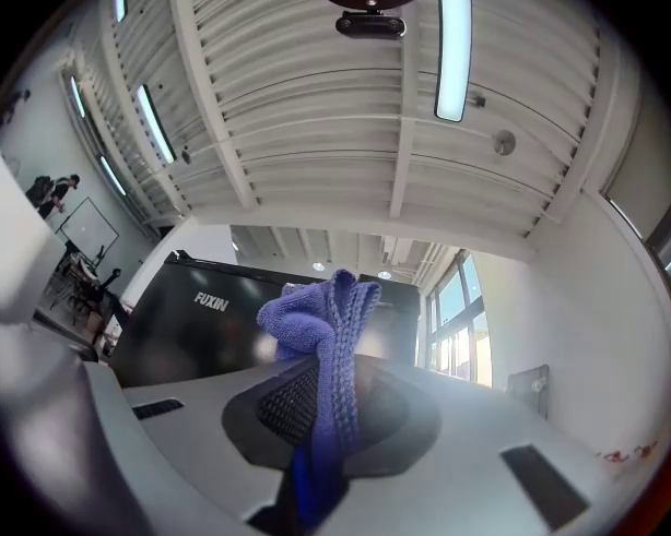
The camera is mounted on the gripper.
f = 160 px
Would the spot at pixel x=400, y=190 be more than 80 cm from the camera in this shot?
Yes.
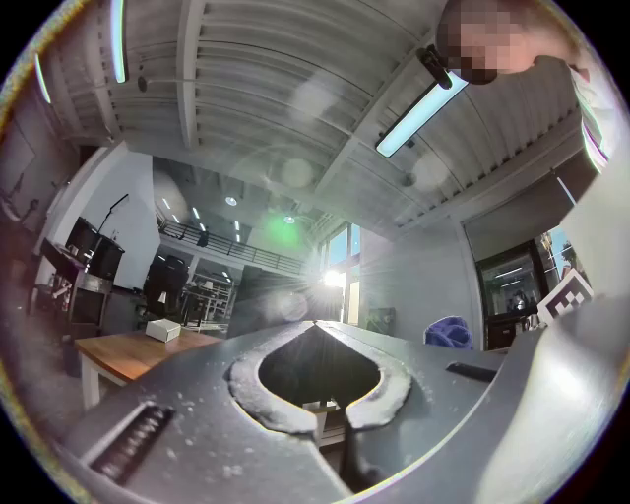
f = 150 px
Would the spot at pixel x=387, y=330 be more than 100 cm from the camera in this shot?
Yes.
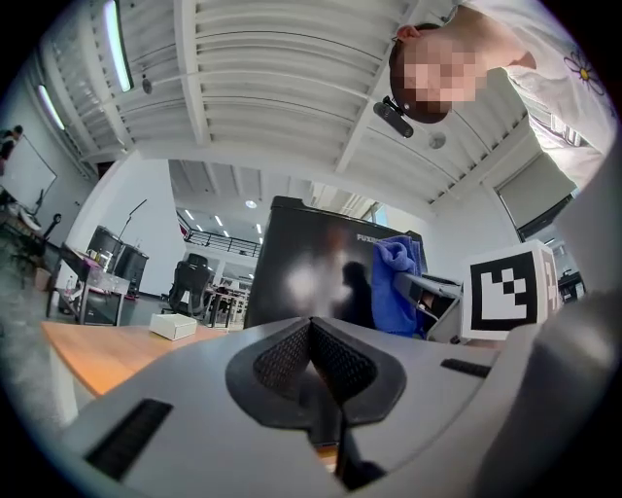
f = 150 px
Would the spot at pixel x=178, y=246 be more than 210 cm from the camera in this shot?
Yes.
